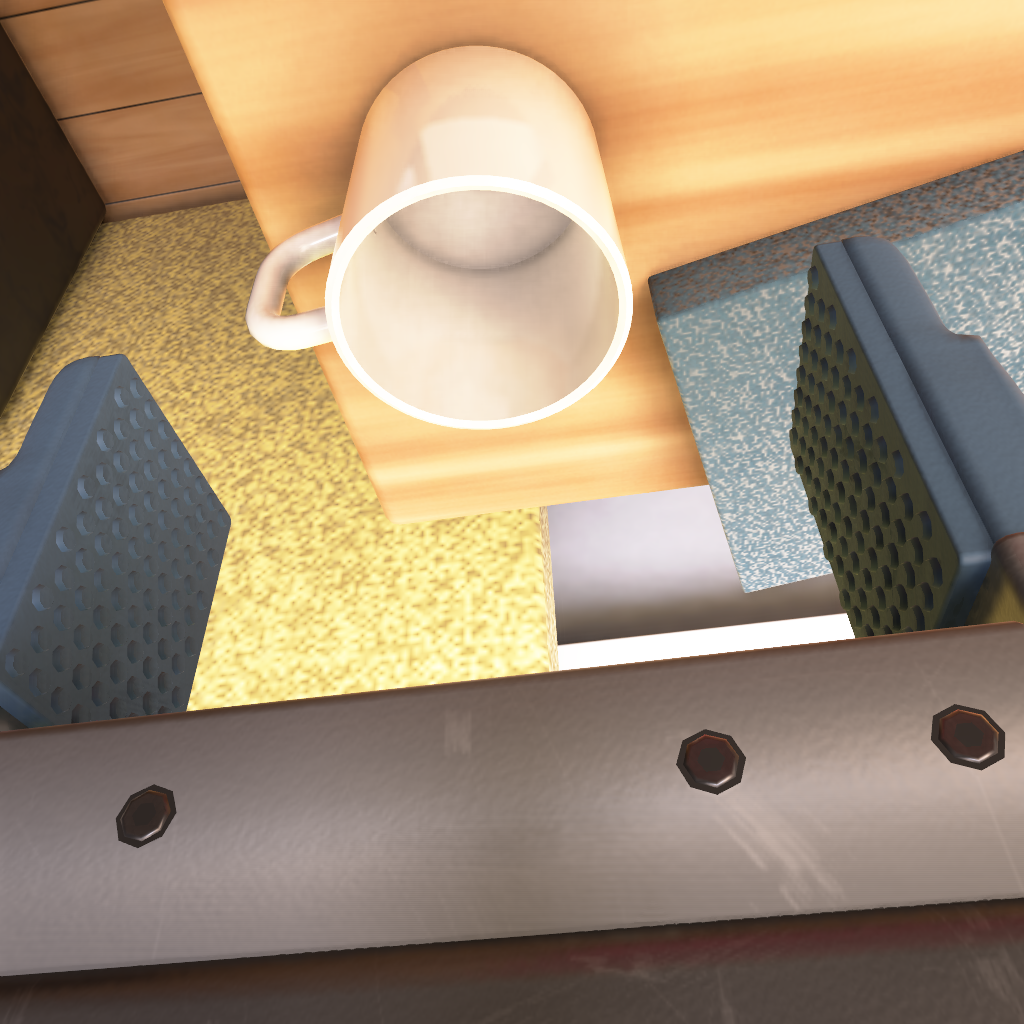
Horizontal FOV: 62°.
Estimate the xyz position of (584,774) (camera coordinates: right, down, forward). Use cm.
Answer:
(0.5, 1.9, 6.3)

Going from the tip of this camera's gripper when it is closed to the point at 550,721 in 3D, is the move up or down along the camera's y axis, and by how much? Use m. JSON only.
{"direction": "down", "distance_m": 0.033}

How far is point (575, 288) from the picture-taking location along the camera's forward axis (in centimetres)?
30.0

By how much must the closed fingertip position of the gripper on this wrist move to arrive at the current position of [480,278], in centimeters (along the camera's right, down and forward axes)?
(-0.7, -7.4, 20.3)

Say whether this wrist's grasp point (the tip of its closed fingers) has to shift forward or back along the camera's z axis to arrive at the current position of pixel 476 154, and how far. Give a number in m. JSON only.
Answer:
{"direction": "forward", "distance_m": 0.096}

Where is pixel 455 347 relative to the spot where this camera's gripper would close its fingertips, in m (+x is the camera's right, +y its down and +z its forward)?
(-0.015, -0.042, 0.175)

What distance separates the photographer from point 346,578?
64.7cm

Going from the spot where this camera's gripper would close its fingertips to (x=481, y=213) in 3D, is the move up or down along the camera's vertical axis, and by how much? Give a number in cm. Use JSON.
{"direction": "up", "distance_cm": 9.4}

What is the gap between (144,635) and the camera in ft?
0.382

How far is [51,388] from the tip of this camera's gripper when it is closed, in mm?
60

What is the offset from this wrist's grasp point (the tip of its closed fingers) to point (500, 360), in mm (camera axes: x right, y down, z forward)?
(1, -37, 172)

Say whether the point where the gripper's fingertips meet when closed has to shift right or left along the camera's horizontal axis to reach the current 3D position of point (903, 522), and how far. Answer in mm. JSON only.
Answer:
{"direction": "right", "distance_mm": 46}

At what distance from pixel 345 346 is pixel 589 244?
9.7cm

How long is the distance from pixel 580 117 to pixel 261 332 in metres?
0.124

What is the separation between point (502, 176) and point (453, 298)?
0.346 feet

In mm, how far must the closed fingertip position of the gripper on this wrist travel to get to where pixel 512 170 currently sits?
117

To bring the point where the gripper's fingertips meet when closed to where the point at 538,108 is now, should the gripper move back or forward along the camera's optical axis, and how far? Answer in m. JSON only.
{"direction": "forward", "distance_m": 0.124}

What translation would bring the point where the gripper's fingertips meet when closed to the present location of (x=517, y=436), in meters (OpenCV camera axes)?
(0.007, -0.020, 0.286)

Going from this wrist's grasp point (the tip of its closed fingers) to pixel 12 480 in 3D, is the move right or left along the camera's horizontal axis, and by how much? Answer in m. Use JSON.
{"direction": "left", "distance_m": 0.057}

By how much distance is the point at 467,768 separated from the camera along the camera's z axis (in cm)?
6.4
